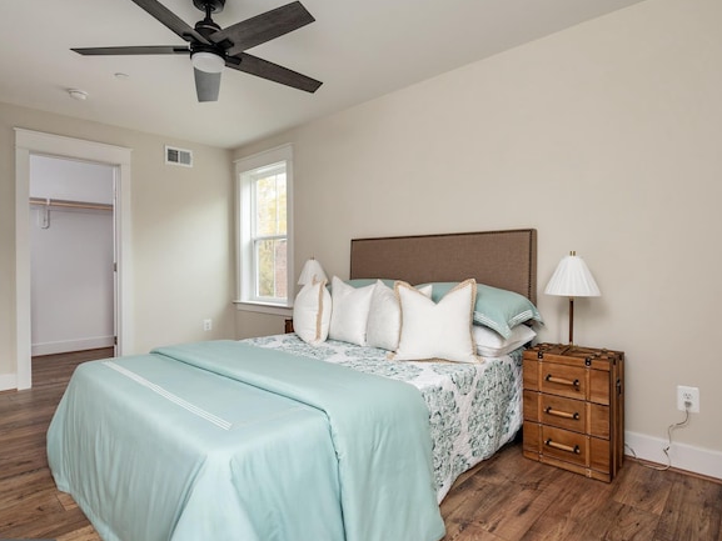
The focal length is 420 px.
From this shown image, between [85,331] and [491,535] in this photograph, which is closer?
[491,535]

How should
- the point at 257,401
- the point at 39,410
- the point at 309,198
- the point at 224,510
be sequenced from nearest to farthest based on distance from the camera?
the point at 224,510, the point at 257,401, the point at 39,410, the point at 309,198

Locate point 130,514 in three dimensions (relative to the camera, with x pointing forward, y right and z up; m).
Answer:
(1.41, -0.78, -0.83)

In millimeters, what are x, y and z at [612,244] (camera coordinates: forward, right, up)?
(2356, 1409, 147)

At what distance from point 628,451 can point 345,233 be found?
2598 millimetres

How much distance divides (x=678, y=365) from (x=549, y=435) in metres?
0.75

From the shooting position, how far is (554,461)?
7.26ft

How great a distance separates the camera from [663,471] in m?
2.16

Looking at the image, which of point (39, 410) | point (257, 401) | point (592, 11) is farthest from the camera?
point (39, 410)

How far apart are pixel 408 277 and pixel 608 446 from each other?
165 cm

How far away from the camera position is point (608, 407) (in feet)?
6.65

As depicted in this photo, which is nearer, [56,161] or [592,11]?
[592,11]

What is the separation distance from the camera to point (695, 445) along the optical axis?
213 cm

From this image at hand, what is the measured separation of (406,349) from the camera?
2272 millimetres

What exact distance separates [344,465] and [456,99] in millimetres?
2601

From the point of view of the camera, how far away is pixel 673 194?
7.12 feet

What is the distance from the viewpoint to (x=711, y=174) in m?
2.07

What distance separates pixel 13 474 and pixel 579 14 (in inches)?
155

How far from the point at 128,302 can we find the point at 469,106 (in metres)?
3.76

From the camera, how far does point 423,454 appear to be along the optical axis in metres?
1.66

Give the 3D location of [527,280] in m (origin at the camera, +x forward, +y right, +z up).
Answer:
(2.63, 1.04, -0.06)

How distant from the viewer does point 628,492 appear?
1.95 meters

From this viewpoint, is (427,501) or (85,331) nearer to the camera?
(427,501)
